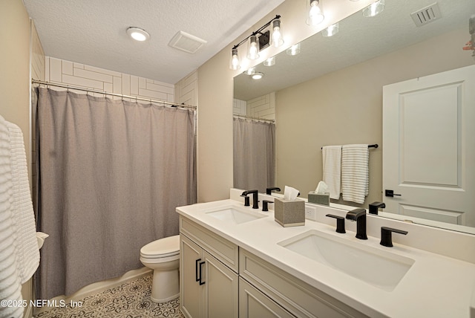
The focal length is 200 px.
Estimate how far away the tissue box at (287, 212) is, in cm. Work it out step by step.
Edges: (274, 212), (305, 212)
Actual span ≈ 17.7 cm
Span in the image = 305 - 274 = 31 px
Distance from the camera = focal length * actual span / span in the image = 200 * 17.7 / 31 = 114.2 cm
